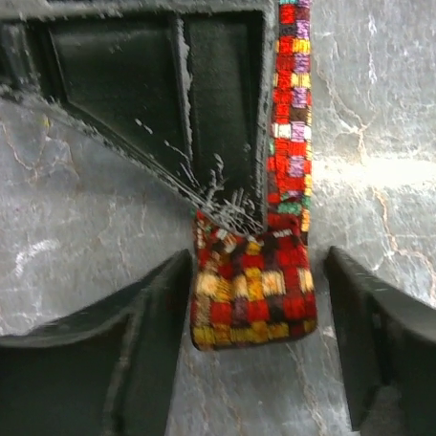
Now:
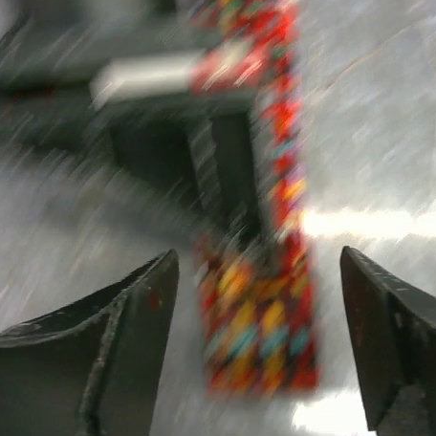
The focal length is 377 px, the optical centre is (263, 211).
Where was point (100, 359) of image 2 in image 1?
on the gripper
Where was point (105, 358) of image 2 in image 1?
on the gripper
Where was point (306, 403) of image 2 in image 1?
hidden
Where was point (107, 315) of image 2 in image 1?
on the gripper
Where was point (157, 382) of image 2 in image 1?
on the gripper
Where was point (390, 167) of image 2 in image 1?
[404, 69]
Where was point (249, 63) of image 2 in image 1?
moved
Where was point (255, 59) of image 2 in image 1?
moved
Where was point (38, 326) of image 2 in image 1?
on the gripper
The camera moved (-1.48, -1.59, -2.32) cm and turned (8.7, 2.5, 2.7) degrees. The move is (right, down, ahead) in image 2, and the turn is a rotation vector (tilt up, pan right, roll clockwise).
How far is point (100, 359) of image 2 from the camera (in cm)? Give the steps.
In image 1: it moves with the camera, so can't triangulate
Depth ≈ 7.9 cm
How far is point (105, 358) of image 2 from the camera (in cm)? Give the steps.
In image 1: it moves with the camera, so can't triangulate
Depth ≈ 8.1 cm
